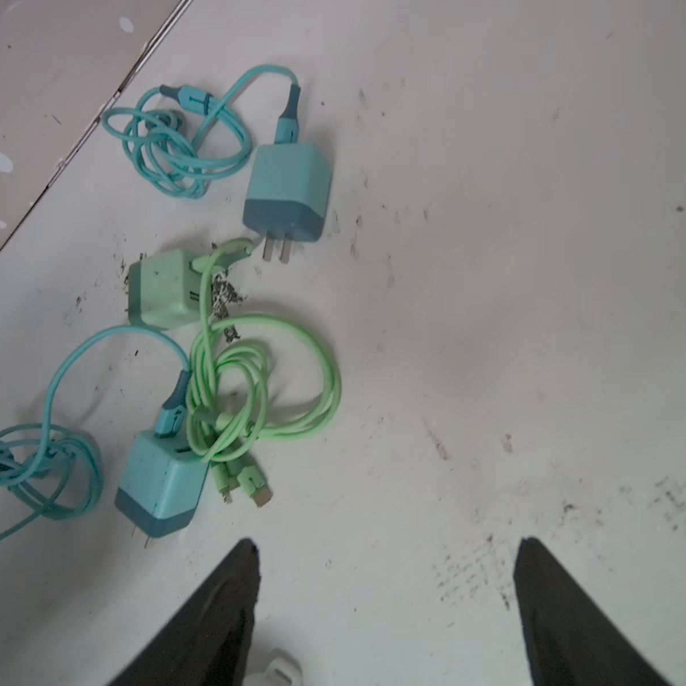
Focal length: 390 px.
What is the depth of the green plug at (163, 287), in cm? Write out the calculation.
True span ≈ 4.6 cm
Opposite edges: (163, 252), (164, 329)
Span in pixels = √((164 − 163)² + (329 − 252)²) = 77 px
Distance from the camera = focal length × true span / span in pixels = 390 × 4.6 / 77 = 23.3 cm
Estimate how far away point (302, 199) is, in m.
0.21
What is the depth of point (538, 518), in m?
0.17
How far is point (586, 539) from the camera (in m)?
0.16
